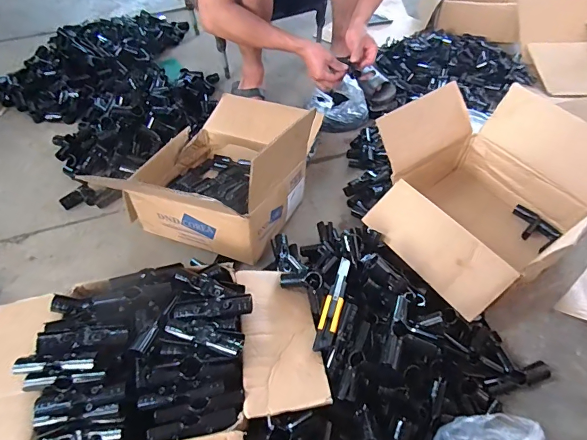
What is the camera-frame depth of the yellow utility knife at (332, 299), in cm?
73.4
